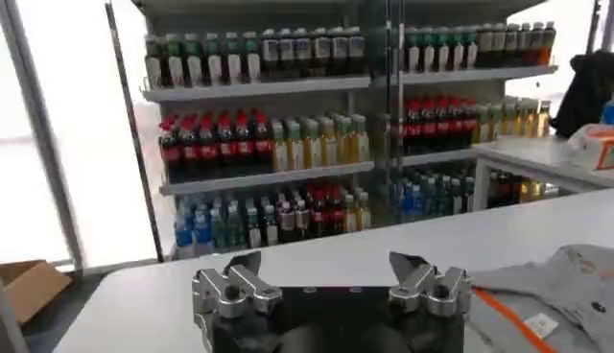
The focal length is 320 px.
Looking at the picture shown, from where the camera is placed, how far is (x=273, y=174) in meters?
1.297

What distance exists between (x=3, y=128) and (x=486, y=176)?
2308 millimetres

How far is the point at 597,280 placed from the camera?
0.412 metres

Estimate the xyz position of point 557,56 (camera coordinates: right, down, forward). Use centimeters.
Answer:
(154.0, -76.8, 193.6)

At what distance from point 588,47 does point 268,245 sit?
1.672 m

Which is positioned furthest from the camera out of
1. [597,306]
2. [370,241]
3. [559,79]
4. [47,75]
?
[559,79]

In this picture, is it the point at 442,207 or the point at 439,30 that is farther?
the point at 442,207

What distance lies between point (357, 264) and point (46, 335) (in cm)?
169.7

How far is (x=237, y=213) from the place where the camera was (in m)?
1.326

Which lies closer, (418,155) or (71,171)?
(418,155)

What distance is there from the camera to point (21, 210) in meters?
1.699

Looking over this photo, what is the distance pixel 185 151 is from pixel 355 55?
0.794 metres

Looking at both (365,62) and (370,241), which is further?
(365,62)

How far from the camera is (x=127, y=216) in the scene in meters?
1.799

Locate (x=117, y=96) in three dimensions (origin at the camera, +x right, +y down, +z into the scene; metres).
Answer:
(-0.993, -0.439, 1.639)

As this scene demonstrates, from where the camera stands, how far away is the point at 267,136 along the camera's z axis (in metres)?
1.299

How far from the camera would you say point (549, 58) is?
5.007 ft

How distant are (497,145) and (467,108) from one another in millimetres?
304

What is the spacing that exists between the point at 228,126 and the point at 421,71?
88.0 centimetres

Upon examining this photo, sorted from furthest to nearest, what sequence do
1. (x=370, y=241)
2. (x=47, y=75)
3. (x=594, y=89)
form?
1. (x=47, y=75)
2. (x=594, y=89)
3. (x=370, y=241)

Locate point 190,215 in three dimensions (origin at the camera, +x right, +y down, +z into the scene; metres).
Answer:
(-0.507, 0.150, 1.363)

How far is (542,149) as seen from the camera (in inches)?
46.39

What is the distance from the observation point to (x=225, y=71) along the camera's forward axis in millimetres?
1226
